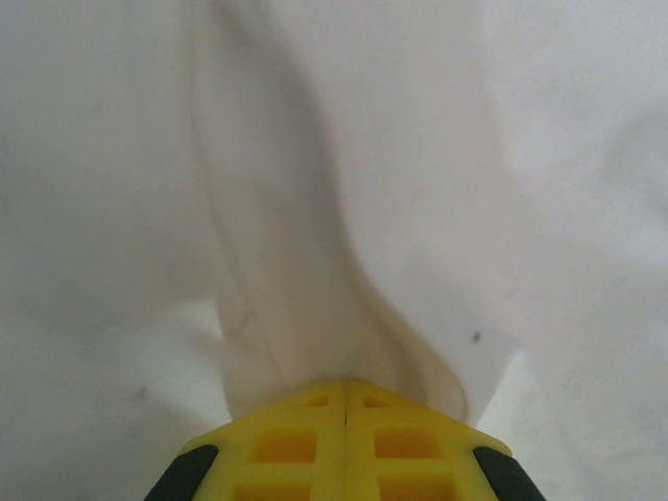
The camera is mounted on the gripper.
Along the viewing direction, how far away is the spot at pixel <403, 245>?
It's roughly 10.2 cm from the lens.
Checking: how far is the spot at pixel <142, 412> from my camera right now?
8.3 cm or so.
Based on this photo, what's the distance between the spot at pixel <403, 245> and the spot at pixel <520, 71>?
Just about 5.3 cm.
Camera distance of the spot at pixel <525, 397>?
Its depth is about 11.1 cm.
